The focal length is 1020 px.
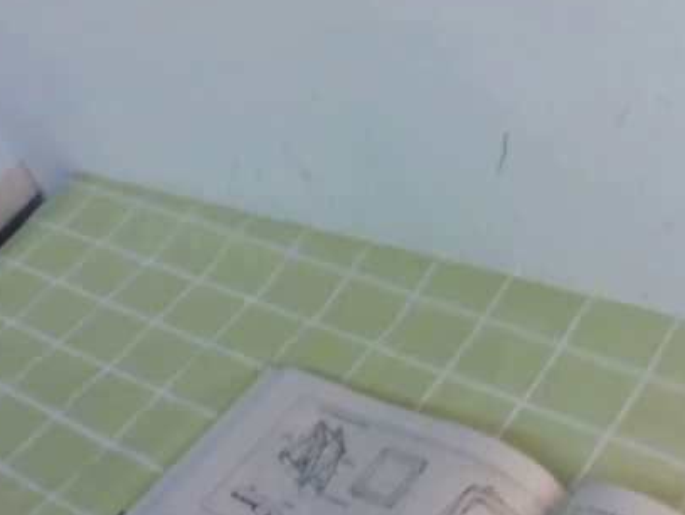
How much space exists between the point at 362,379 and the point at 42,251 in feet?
0.91

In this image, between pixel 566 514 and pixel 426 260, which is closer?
pixel 566 514

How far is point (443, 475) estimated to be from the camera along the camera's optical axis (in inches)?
17.60

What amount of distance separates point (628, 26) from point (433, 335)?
20.6 cm

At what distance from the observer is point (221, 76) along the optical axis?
1.869ft

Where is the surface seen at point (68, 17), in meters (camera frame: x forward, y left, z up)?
(0.614, 0.157, 0.137)

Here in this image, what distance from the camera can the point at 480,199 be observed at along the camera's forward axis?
52.1 cm

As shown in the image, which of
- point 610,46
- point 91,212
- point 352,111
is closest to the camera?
point 610,46

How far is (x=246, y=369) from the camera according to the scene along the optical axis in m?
0.56

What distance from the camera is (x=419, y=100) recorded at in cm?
48.8

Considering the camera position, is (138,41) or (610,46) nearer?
(610,46)

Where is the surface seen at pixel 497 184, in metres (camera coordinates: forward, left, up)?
(0.503, -0.076, 0.036)

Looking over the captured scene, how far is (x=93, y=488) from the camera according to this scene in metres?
0.53

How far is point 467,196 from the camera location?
20.66 inches

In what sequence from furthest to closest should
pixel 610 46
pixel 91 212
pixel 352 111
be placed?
1. pixel 91 212
2. pixel 352 111
3. pixel 610 46

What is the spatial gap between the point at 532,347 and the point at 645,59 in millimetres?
170

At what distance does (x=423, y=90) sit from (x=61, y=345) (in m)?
0.28

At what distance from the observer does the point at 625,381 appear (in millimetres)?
478

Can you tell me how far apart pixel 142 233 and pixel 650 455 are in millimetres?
368

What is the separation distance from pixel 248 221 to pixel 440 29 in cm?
24.3

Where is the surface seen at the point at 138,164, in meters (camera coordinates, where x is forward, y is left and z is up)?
(0.711, 0.138, 0.063)

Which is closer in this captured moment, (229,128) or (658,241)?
(658,241)

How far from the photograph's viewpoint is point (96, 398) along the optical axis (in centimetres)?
57.9
